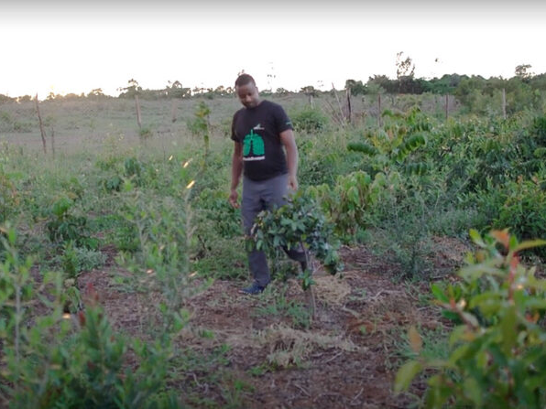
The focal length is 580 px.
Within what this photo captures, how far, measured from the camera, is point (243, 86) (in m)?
4.11

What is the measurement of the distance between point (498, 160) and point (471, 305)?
572cm

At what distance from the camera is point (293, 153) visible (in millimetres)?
4167

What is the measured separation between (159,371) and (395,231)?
314 cm

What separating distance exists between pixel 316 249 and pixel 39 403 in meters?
1.99

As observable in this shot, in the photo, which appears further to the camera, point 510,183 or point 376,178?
point 510,183

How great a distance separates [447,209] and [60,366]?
5.05 m

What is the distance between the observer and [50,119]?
14.8 metres

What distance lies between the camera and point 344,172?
803 centimetres

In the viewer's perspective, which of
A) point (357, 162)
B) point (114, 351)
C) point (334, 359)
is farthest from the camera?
point (357, 162)

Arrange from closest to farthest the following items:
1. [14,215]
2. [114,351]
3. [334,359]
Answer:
[114,351], [334,359], [14,215]

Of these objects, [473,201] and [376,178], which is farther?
[473,201]

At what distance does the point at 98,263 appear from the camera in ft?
16.3

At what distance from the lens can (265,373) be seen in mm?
3082

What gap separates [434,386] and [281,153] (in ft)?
8.86

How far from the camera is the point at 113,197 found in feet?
22.7

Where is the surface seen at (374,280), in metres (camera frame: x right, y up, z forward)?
(0.80, -0.60, 4.60)

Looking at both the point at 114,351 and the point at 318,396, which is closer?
the point at 114,351

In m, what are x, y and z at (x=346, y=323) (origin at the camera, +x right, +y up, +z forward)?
(0.47, -0.77, 3.75)

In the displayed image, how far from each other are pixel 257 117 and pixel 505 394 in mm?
2842

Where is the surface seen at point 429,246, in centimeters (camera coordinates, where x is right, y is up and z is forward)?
(128, -35, 483)

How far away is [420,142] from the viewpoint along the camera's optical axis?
449cm

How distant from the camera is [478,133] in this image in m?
8.22
